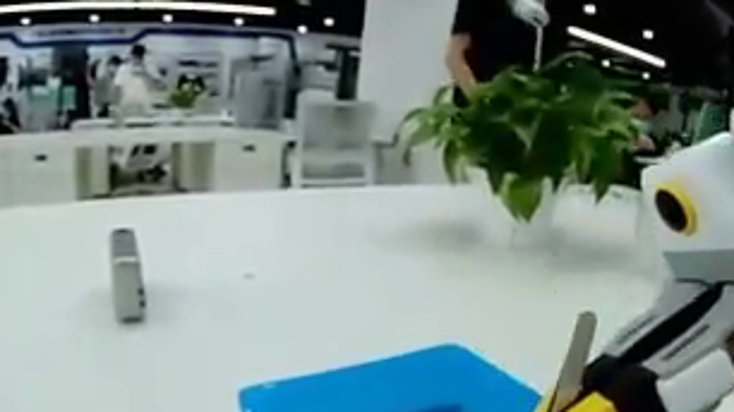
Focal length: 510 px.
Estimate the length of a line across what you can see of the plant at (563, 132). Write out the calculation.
Actual span: about 32.5 cm
Edge pixels: (443, 165), (630, 114)
Span in pixels = sqrt((630 - 443)^2 + (165 - 114)^2) = 194 px
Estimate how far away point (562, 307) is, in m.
0.60
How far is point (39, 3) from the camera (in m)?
3.78
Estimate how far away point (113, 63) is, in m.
4.30
